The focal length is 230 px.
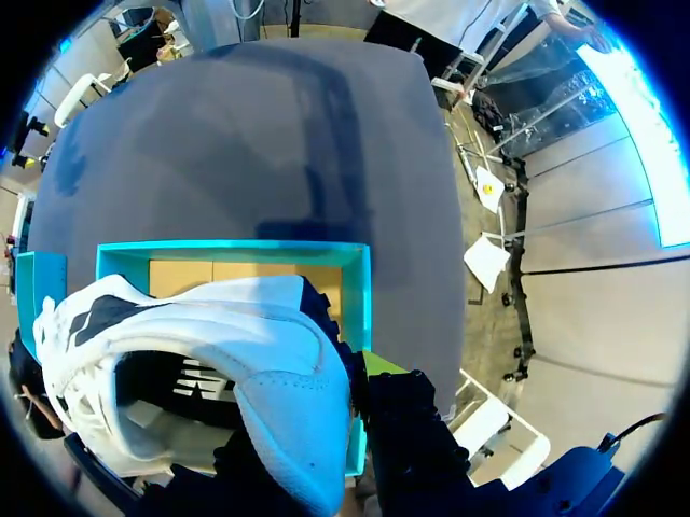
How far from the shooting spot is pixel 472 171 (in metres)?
1.321

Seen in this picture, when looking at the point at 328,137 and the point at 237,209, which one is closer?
the point at 237,209

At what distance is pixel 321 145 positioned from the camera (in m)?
0.376

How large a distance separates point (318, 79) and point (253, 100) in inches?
6.09

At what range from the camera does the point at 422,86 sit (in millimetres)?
432

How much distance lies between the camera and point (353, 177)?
380 mm

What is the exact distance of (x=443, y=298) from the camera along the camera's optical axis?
388 mm

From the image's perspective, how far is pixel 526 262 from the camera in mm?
1158

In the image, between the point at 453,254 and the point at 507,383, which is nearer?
the point at 453,254

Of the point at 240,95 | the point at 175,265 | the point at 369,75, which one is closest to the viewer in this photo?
the point at 175,265

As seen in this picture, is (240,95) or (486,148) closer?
(240,95)

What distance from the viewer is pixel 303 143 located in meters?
0.372

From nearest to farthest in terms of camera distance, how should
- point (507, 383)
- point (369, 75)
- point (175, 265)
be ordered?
1. point (175, 265)
2. point (369, 75)
3. point (507, 383)

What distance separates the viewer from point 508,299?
1.259 metres

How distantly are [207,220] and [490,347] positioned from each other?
5.497 ft

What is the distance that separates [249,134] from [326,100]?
6.81 inches

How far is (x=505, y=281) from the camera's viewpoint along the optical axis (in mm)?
1304

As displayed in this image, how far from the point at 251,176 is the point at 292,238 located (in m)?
0.137

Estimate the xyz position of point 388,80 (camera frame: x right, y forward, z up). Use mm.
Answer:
(113, 417, 452)

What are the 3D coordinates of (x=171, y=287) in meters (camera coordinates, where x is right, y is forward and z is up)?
(-0.295, 0.312, -0.040)

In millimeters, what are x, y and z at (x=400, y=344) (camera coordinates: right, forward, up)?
(100, 370, -139)

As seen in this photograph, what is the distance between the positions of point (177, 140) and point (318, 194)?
344mm

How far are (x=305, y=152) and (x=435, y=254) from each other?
0.978 ft
